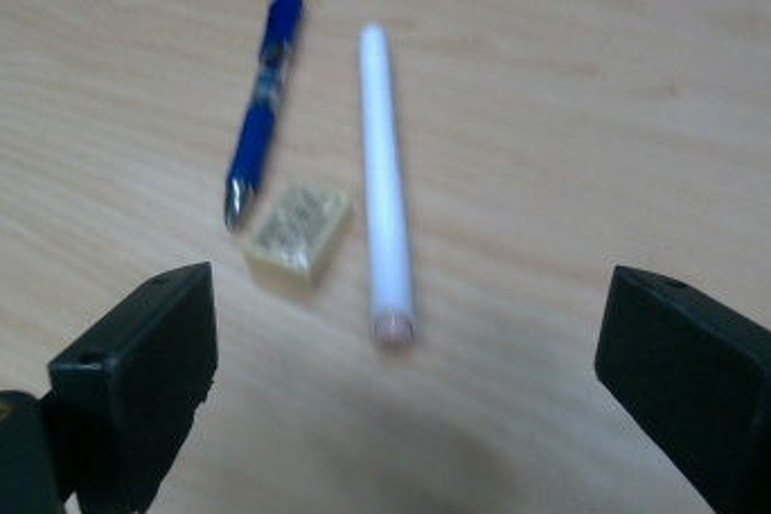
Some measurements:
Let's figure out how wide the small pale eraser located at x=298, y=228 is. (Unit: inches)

1.0 in.

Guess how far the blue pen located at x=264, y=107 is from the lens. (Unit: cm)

18.7 cm.

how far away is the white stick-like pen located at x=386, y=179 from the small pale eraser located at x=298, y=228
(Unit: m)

0.036 m.

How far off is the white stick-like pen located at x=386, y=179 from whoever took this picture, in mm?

167 mm.

